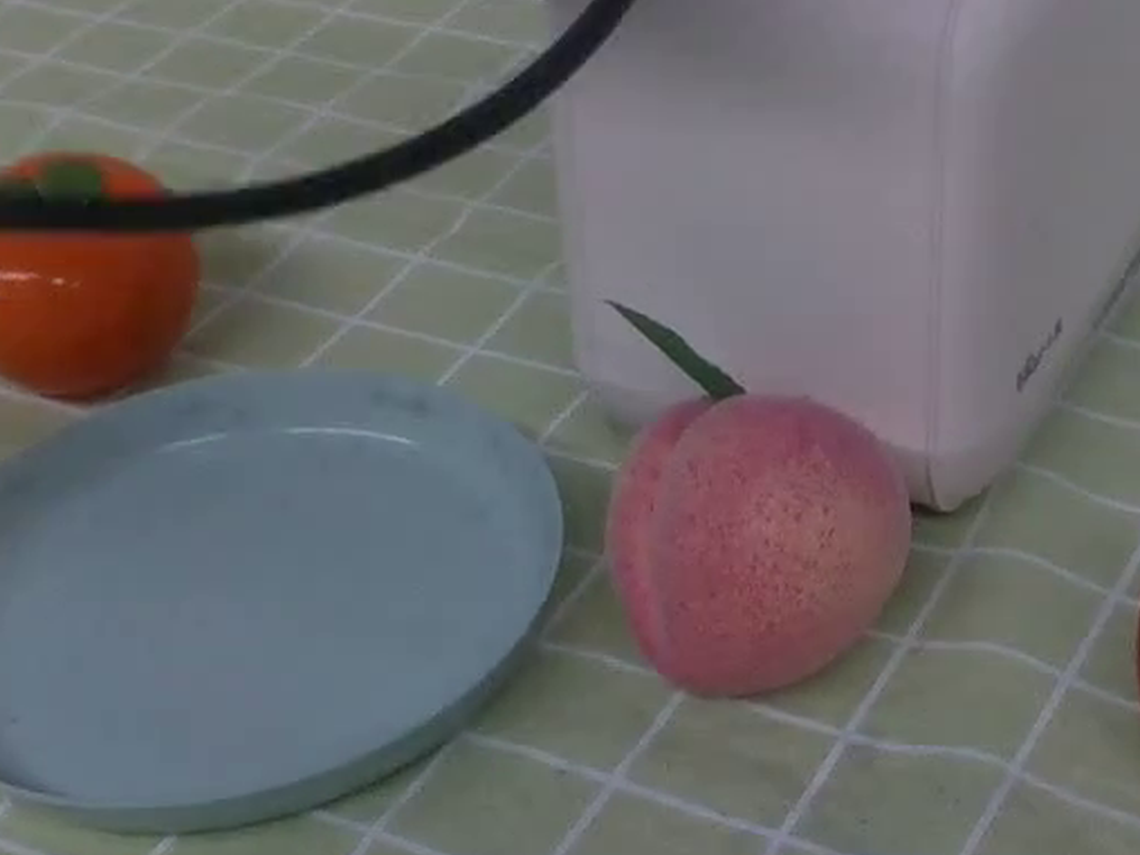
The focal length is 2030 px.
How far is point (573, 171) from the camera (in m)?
0.547
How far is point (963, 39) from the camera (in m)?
0.478
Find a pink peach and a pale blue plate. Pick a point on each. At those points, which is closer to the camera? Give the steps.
Pink peach: at (764, 492), depth ≈ 50.1 cm
Pale blue plate: at (216, 611), depth ≈ 57.9 cm
Compare the depths: 50.1 < 57.9
Closer: pink peach
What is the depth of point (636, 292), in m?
0.564
